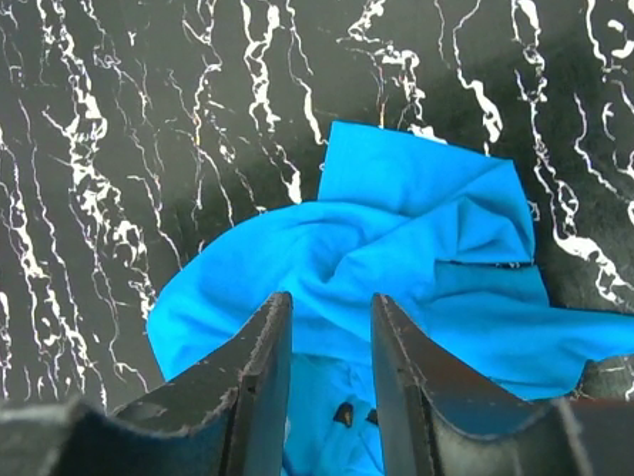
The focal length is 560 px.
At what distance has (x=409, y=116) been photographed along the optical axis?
1.535ft

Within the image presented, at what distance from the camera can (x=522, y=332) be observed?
0.398 metres

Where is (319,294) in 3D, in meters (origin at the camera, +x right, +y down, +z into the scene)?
(0.003, 0.046, 0.454)

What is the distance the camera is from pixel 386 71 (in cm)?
47.6

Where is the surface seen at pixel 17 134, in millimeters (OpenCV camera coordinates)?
(-332, -115, 627)

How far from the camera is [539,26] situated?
1.415 ft

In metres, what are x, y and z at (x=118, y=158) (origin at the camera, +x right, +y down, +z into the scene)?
(-0.202, -0.081, 0.576)

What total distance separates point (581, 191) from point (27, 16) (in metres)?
0.603

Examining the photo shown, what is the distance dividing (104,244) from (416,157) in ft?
1.088

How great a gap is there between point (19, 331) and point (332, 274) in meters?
0.388

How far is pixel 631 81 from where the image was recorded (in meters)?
0.407

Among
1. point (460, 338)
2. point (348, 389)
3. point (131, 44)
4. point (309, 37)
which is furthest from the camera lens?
point (131, 44)

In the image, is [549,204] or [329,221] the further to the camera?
[329,221]

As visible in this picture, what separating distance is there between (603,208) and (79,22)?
1.797ft

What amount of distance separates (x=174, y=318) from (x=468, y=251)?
26.7 cm

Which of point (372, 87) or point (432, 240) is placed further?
point (372, 87)

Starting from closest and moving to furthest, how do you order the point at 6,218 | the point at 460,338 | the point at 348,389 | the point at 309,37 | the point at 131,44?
the point at 460,338 < the point at 348,389 < the point at 309,37 < the point at 131,44 < the point at 6,218

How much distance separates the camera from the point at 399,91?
0.471m

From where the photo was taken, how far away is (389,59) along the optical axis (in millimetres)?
475

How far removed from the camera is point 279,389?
11.6 cm

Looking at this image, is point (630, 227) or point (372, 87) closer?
point (630, 227)

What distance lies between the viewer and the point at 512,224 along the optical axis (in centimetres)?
41.0

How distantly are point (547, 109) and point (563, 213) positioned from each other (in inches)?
3.24
